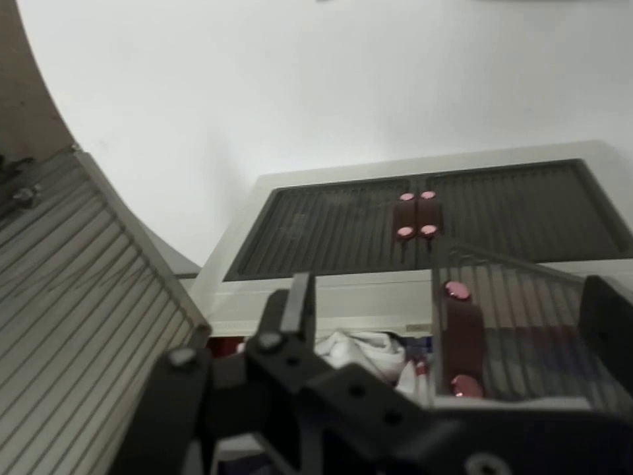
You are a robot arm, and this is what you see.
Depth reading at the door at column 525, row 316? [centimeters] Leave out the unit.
37.8
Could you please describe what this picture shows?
A dark gripper is in front of a pale cabinet with dark ribbed doors, some of them open to show fabric items inside, beside a plain white surface.
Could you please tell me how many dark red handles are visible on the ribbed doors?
There are three dark red handles visible.
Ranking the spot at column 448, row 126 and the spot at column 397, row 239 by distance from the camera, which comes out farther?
spot at column 448, row 126
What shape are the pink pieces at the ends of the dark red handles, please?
They are round.
